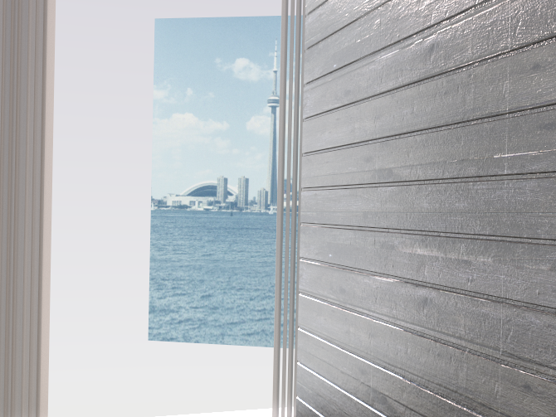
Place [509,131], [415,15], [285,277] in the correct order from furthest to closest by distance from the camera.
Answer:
1. [285,277]
2. [415,15]
3. [509,131]

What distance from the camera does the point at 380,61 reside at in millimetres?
2066

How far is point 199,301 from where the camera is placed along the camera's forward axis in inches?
1314

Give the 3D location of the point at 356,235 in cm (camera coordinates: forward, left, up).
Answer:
(220, -24, -8)

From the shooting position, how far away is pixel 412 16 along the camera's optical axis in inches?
74.5

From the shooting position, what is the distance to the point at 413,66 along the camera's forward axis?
1877 millimetres

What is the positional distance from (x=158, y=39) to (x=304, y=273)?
3273cm

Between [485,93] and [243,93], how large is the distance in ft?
105

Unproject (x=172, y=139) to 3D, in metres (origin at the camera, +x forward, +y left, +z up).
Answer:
(33.71, 4.79, 3.12)

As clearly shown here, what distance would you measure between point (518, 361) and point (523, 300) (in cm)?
12

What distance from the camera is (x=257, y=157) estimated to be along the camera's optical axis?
3285 centimetres

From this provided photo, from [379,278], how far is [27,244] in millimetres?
1475

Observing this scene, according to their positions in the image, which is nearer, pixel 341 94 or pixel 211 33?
pixel 341 94

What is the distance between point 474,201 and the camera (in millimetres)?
1591

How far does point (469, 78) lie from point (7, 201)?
192 cm

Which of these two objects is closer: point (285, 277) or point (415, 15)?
point (415, 15)

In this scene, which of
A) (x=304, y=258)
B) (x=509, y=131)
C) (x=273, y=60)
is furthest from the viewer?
(x=273, y=60)

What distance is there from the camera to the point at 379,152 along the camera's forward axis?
206cm

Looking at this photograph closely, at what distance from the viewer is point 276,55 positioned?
32.7 m

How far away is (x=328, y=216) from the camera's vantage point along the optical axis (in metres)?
2.42

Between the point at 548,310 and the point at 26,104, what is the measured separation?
7.10ft

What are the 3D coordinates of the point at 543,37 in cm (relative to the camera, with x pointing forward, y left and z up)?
(138, -50, 32)

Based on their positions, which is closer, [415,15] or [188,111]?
[415,15]
